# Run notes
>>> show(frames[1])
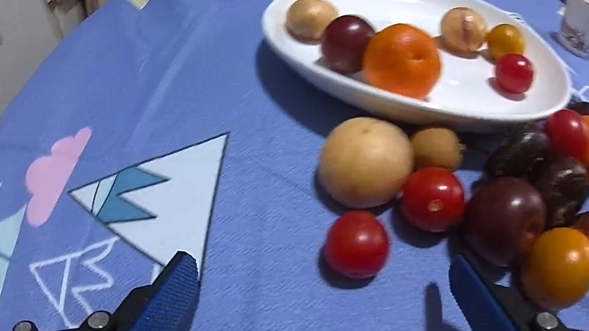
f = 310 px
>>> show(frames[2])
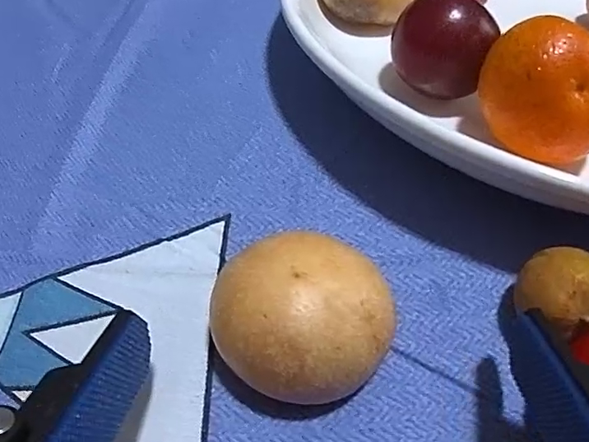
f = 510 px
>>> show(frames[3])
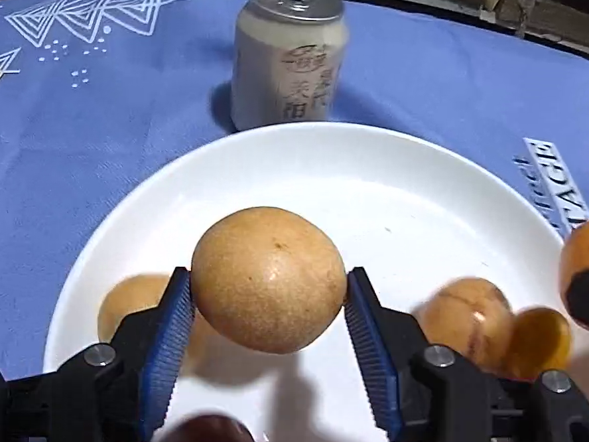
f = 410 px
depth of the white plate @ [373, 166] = 22.1 centimeters
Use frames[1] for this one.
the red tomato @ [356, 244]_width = 2.5 centimeters
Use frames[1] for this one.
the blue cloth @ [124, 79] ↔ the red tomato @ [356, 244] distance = 24.0 centimeters
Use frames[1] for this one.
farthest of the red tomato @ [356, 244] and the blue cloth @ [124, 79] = the blue cloth
